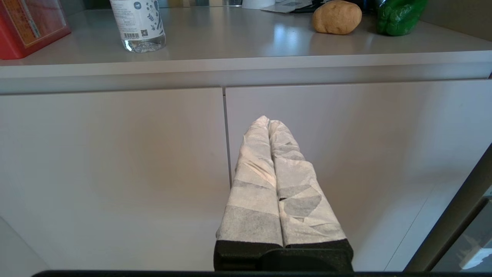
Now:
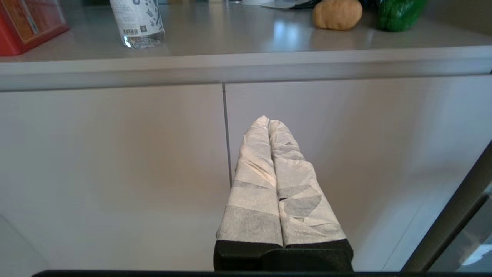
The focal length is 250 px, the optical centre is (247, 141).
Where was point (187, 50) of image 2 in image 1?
[188, 54]
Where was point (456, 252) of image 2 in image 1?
[456, 256]
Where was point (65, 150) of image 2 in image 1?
[65, 153]
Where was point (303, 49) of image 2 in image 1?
[303, 53]
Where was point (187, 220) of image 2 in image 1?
[187, 223]
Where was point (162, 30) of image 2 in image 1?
[163, 34]
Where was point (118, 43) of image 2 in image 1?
[119, 47]
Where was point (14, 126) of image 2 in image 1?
[15, 129]
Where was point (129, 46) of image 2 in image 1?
[130, 50]
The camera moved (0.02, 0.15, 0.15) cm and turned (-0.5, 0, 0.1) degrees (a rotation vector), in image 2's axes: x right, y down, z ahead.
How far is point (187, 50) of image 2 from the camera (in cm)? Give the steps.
Same point in image 1: (188, 54)
Lens distortion: small
Without the rotation = (188, 54) rotated by (0.5, 0, -0.1) degrees = (188, 52)
Shift in y = 52 − 50 = 2 px, too small to triangulate
Depth ≈ 37.0 cm
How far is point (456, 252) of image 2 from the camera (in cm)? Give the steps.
Same point in image 1: (456, 256)
Lens distortion: small
Without the rotation = (456, 256) rotated by (0.5, 0, -0.1) degrees = (455, 253)
Shift in x = 455 − 456 = -1 px, too small to triangulate
Depth ≈ 68.2 cm
